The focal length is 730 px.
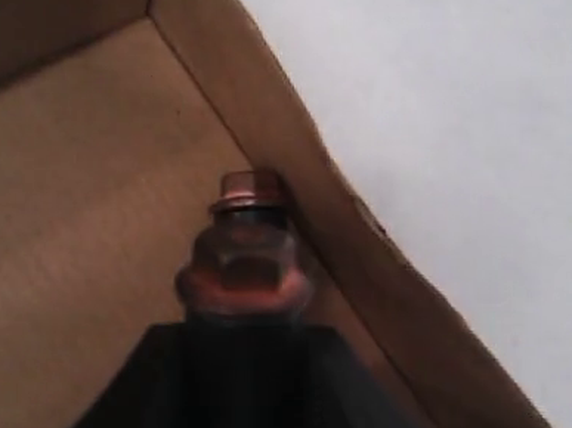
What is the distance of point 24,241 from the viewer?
0.170 meters

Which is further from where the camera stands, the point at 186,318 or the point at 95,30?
the point at 95,30

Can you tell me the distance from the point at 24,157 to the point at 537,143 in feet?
0.472

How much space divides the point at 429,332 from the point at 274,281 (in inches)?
2.52

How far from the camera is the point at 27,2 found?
0.148 metres

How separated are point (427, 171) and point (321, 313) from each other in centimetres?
5.2

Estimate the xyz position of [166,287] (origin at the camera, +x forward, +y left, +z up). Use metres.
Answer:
(0.177, 0.029, -0.018)

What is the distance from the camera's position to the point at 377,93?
20.8 cm

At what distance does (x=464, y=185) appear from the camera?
20.9 centimetres

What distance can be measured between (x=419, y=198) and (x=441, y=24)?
5.5cm

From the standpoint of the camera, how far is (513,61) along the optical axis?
0.223 metres

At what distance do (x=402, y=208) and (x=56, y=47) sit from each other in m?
0.100

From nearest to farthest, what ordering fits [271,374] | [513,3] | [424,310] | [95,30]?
[271,374], [424,310], [95,30], [513,3]

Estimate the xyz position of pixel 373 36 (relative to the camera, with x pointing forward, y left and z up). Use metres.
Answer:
(0.212, -0.025, 0.052)

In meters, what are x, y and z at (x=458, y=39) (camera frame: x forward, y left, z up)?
(0.220, -0.051, 0.052)

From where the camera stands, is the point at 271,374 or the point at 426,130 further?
the point at 426,130

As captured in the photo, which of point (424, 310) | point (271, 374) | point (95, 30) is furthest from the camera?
point (95, 30)

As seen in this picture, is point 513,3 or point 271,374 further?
point 513,3

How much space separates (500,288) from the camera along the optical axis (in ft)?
0.670

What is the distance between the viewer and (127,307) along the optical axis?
0.173 metres

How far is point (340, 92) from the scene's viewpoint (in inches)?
8.05

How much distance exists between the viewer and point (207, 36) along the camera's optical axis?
0.167 metres

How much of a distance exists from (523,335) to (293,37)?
4.04 inches
